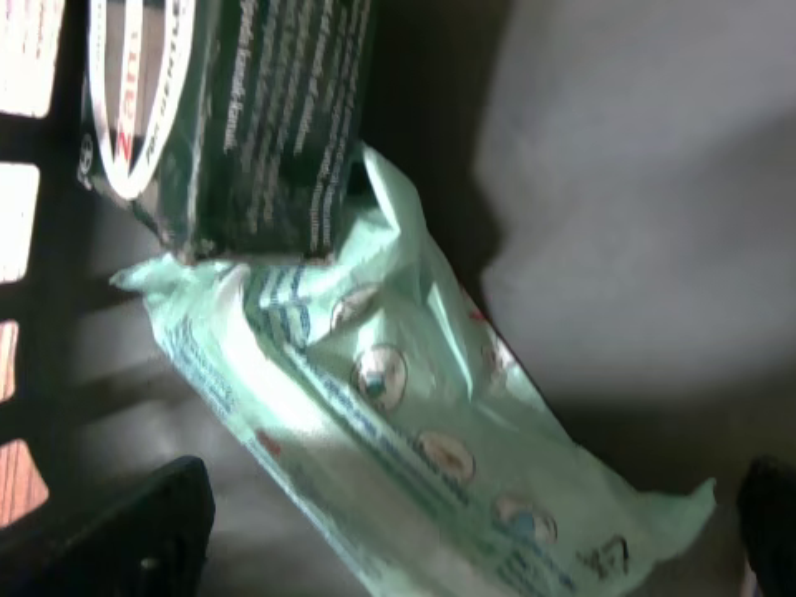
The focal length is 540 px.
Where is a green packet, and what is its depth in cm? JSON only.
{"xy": [342, 357], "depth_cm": 9.7}
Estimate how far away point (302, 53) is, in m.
0.083
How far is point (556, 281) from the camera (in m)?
0.121
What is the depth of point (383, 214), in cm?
10.0
